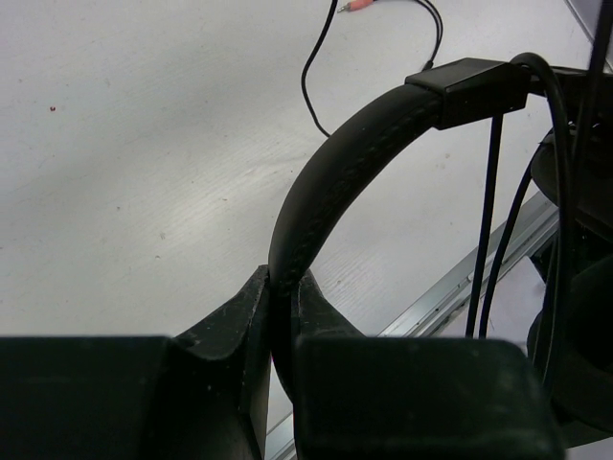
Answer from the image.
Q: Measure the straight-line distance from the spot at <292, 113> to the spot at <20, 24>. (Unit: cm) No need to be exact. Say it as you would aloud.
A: Twenty-six centimetres
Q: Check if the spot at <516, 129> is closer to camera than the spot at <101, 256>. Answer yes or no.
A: No
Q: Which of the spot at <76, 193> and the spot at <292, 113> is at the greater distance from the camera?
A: The spot at <292, 113>
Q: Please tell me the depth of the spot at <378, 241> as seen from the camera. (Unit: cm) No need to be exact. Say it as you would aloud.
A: Forty centimetres
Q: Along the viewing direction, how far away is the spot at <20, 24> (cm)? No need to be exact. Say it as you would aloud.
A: Thirty-three centimetres
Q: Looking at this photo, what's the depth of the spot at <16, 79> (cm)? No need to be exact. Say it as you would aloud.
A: Thirty-three centimetres
